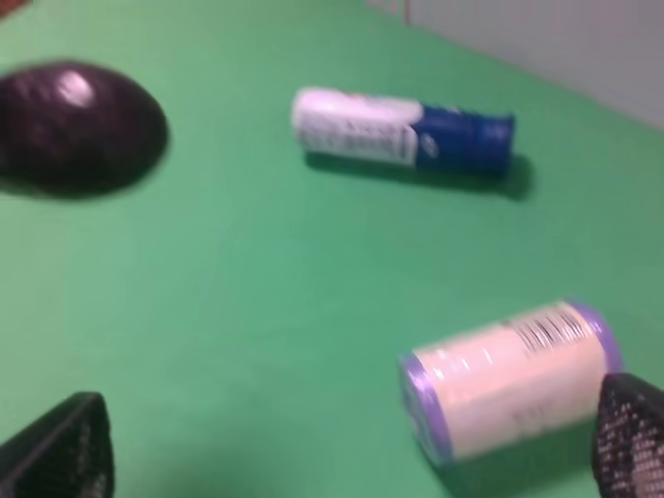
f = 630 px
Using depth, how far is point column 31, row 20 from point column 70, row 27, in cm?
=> About 4.9cm.
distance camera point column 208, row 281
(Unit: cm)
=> About 45.8cm.
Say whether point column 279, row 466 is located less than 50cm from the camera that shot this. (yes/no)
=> Yes.
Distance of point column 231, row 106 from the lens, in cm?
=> About 56.4cm.
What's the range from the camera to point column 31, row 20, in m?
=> About 0.660m.
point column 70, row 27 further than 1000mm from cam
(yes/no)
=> No.
